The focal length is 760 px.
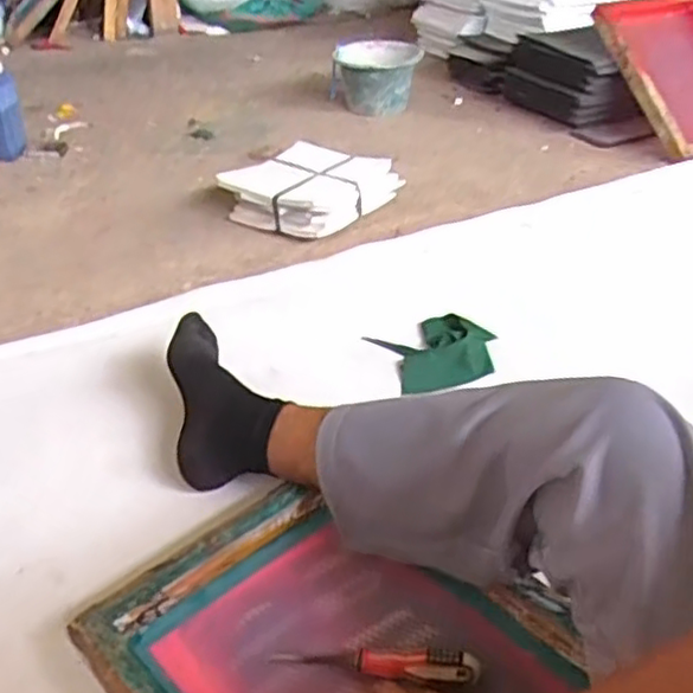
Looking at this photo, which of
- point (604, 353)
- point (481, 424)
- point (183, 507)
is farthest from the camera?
point (604, 353)

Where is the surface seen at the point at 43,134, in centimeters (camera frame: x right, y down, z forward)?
(-69.5, -48.6, 172.8)

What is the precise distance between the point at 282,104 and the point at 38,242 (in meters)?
0.702

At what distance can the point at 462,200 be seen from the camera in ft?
4.950

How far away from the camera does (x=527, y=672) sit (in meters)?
0.673

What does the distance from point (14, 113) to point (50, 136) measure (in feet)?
0.579

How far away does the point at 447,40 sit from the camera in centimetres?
215.1

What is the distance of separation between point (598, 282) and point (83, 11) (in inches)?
68.10

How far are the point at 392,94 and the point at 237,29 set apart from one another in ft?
2.736

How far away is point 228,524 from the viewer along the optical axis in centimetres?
77.9

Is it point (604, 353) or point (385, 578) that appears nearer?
point (385, 578)

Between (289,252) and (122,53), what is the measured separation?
1234 millimetres

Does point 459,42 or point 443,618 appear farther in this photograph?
point 459,42

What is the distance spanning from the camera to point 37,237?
1.349 metres

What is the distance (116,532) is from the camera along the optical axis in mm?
814

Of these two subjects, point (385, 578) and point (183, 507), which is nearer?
point (385, 578)

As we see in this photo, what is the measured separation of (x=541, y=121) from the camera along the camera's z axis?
1.754 meters

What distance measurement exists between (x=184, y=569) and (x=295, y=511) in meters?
0.128

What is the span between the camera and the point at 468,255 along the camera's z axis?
145.4cm

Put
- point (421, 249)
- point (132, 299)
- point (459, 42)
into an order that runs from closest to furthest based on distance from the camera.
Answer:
point (132, 299) → point (421, 249) → point (459, 42)

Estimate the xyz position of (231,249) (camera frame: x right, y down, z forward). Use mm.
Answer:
(-204, -173, 1351)

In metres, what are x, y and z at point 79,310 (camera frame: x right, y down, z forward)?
(-0.427, -0.057, 1.216)

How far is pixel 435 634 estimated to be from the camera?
2.349ft
